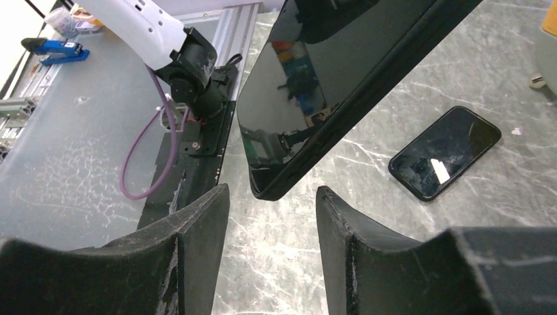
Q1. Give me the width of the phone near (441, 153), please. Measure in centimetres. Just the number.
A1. 7.6

